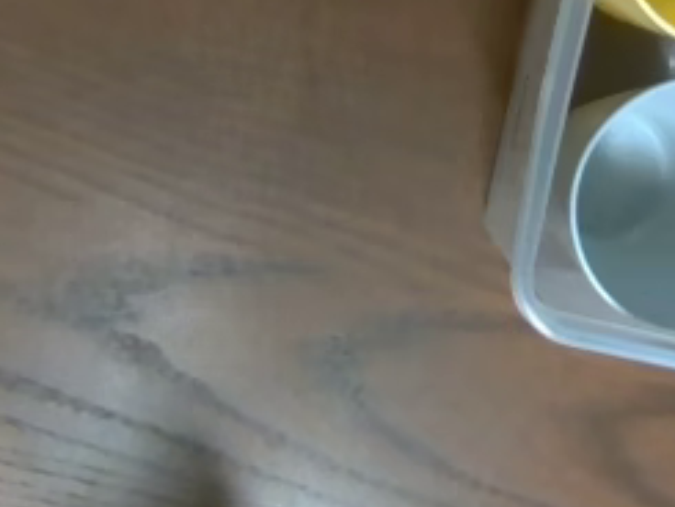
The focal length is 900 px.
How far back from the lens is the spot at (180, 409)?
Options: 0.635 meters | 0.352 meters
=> 0.352 meters
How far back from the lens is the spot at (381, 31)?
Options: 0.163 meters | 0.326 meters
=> 0.326 meters
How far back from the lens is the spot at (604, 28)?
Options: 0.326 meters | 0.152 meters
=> 0.326 meters
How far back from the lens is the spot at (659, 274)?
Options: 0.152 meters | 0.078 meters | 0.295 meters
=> 0.295 meters
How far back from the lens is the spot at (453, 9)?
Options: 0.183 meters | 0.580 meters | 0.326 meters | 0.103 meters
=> 0.326 meters
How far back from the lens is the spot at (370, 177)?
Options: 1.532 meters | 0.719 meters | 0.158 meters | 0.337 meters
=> 0.337 meters
